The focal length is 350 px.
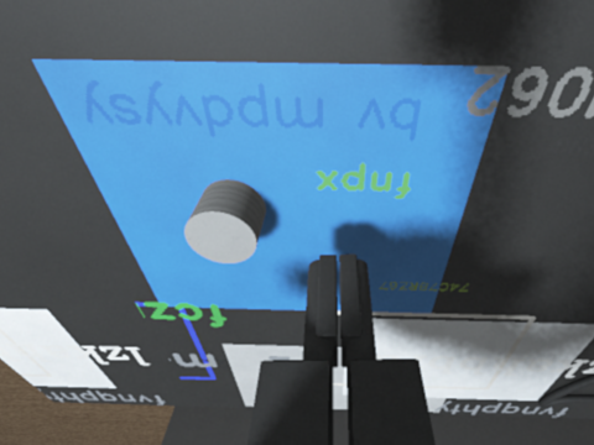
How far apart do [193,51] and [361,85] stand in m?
0.059

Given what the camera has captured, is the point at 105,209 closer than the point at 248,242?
No

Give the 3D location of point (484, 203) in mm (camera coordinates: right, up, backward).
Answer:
(85, 9, -149)

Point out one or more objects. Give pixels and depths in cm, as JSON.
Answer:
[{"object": "cap", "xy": [227, 221], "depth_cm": 14.2}]

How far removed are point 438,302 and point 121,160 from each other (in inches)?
7.02

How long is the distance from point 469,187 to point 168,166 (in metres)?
0.130

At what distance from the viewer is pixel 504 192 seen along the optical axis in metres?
0.144

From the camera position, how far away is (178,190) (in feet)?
0.539

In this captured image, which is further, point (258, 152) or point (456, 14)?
point (258, 152)

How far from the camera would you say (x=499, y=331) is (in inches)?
8.29

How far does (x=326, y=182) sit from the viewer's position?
15.2 cm

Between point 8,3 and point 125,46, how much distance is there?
0.035 metres

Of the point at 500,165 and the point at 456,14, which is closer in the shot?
the point at 456,14

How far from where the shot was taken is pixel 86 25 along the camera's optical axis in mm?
123

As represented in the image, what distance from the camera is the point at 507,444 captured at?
506mm

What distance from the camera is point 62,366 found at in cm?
29.2

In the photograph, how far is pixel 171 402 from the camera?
32.3 cm

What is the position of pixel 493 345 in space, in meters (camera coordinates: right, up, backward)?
(0.132, -0.083, -0.221)
